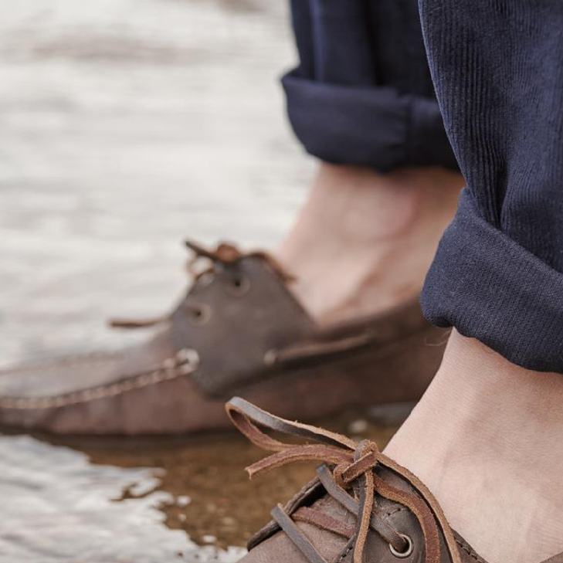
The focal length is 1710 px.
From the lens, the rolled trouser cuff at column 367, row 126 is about 847 millimeters away.
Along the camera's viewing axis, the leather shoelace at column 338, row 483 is 642 millimeters out.
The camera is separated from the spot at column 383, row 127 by 844 millimeters.
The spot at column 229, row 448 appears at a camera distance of 880 millimeters.
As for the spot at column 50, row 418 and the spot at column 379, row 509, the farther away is the spot at column 50, row 418.
